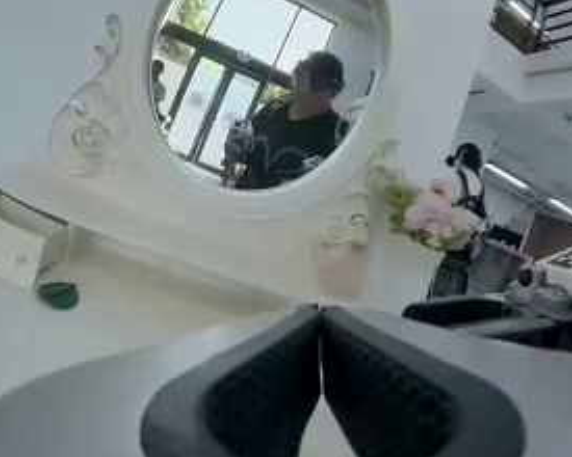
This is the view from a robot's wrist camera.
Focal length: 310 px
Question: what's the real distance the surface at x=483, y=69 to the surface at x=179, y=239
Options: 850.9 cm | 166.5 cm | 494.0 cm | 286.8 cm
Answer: 286.8 cm

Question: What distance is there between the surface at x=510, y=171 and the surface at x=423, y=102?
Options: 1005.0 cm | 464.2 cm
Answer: 464.2 cm

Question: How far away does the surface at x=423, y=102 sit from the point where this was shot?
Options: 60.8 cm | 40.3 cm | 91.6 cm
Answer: 60.8 cm

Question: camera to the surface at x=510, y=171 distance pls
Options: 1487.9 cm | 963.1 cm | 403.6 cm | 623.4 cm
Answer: 403.6 cm

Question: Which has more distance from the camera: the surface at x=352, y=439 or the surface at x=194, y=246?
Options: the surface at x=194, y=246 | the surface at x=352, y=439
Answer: the surface at x=194, y=246

